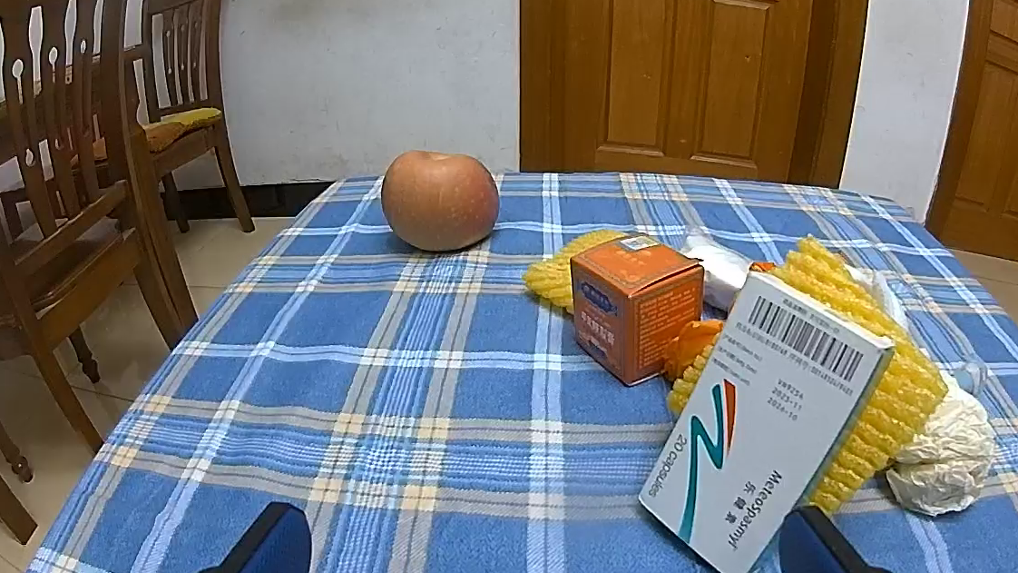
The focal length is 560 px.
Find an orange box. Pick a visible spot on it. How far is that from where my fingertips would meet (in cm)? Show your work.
Where the fingertips would meet: pixel (548, 494), depth ~ 13.1 cm
Orange box: pixel (634, 290), depth ~ 22.4 cm
Ahead = object depth - fingertip depth = 22.4 - 13.1 = 9.3 cm
Right of the fingertips ~ 3.5 cm
Down from the fingertips ~ -5.9 cm
Distance = sqrt(ahead**2 + right**2 + down**2) = sqrt(9.3**2 + 3.5**2 + (-5.9)**2) = 11.6 cm
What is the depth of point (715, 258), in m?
0.29
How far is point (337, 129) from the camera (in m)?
1.58
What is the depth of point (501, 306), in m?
0.30
